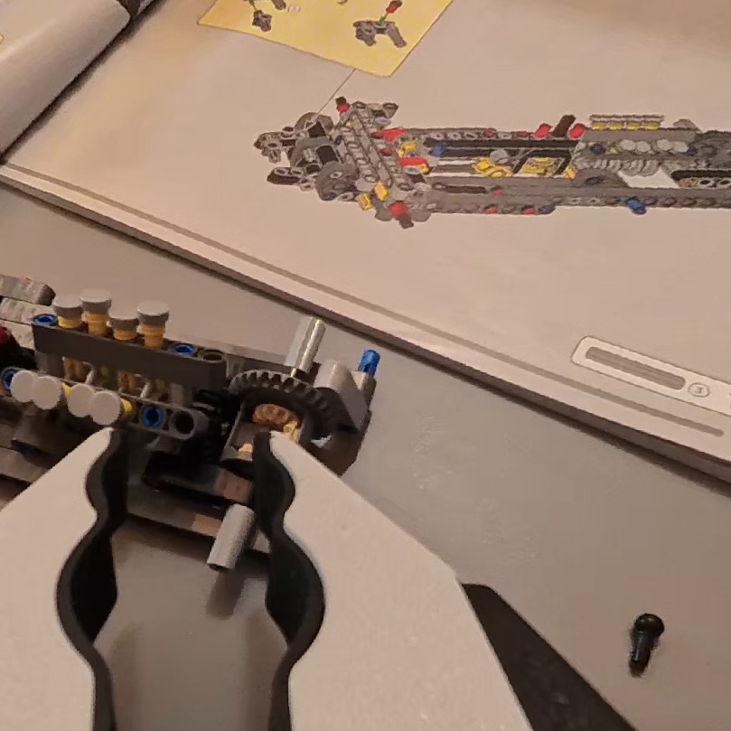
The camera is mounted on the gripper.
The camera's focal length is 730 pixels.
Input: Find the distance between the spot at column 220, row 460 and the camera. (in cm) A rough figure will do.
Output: 18 centimeters
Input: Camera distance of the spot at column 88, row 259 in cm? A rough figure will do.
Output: 24 centimeters
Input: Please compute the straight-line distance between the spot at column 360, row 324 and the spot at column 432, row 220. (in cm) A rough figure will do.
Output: 4 centimeters
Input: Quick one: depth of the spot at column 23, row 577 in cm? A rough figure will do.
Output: 8 centimeters
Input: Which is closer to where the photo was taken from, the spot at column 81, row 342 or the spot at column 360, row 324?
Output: The spot at column 81, row 342
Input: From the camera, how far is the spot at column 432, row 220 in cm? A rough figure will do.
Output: 25 centimeters
